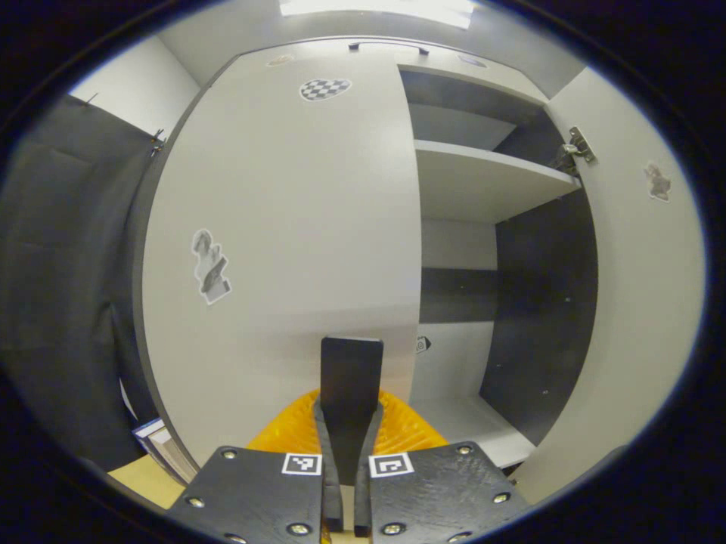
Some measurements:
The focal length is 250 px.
1. Give the depth of pixel (336,341) relative to the camera.
111 millimeters.
2. Along the viewing direction, how far away is pixel (494,217)?
402 millimeters.
3. What is the depth value of pixel (310,245)?
168 millimeters.
